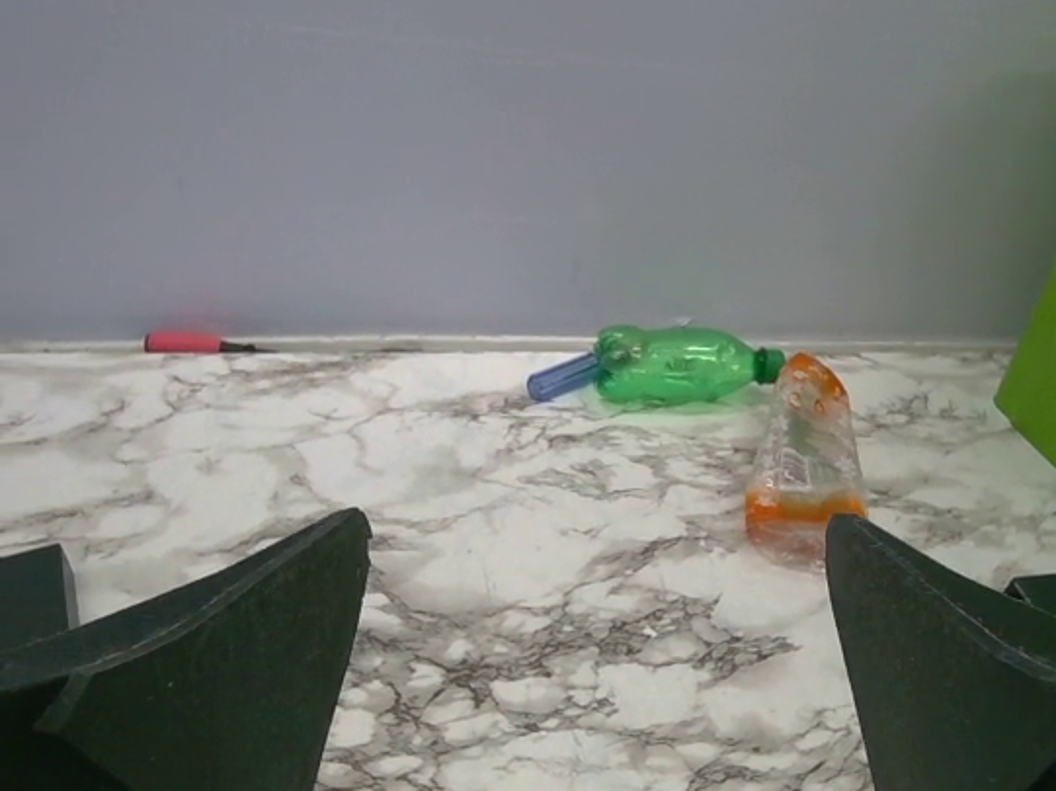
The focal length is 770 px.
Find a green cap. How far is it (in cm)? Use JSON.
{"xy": [770, 360], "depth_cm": 64.9}
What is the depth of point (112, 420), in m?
0.53
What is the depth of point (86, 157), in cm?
53.7
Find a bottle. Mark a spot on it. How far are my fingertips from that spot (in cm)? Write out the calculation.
Where the fingertips would meet: at (596, 530), depth ~ 14.9 cm
Bottle: at (805, 483), depth ~ 53.5 cm
Ahead = object depth - fingertip depth = 53.5 - 14.9 = 38.6 cm
Right of the fingertips ~ 12.8 cm
Down from the fingertips ~ 1.6 cm
Straight-line distance = sqrt(ahead**2 + right**2 + down**2) = sqrt(38.6**2 + 12.8**2 + 1.6**2) = 40.7 cm
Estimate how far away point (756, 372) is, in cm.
65.4
